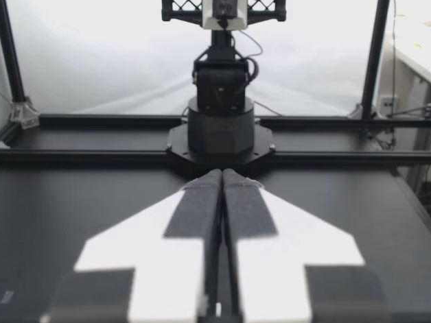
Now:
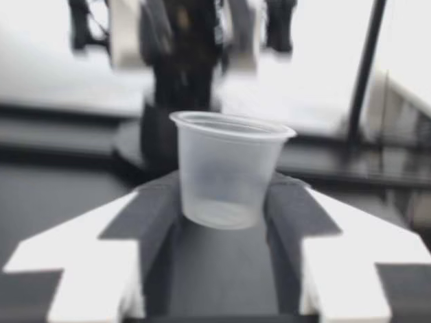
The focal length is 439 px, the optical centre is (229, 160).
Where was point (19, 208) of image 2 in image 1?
[104, 204]
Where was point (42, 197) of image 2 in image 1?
[119, 194]
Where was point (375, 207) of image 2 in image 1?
[387, 182]
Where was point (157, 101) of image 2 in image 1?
[199, 107]
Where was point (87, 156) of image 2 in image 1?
[146, 156]
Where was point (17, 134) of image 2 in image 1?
[84, 140]
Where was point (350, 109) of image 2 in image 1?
[363, 93]
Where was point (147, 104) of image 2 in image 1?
[191, 110]
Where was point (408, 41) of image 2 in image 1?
[416, 17]
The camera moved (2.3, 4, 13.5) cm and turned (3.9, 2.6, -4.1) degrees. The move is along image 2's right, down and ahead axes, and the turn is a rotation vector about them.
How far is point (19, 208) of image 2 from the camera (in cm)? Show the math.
Same point in image 1: (104, 204)
Lens distortion: small
Without the rotation = (104, 204) rotated by (-3.9, -2.6, 4.1) degrees = (77, 225)
Parallax in x = 77 − 19 = 58 px
Pixels from centre = 77 − 229 = -152 px
Depth = (focal length × move right − pixels from centre × move ahead) / parallax = (439 × 2.3 − (-152) × 13.5) / 58 = (1009.7 − (-2052)) / 58 = 3061.7 / 58 = 52.8 cm
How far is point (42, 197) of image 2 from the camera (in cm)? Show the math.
Same point in image 1: (119, 194)
Lens distortion: small
Without the rotation = (119, 194) rotated by (-3.9, -2.6, 4.1) degrees = (93, 216)
Parallax in x = 93 − 42 = 51 px
Pixels from centre = 93 − 229 = -136 px
Depth = (focal length × move right − pixels from centre × move ahead) / parallax = (439 × 2.3 − (-136) × 13.5) / 51 = (1009.7 − (-1836)) / 51 = 2845.7 / 51 = 55.8 cm
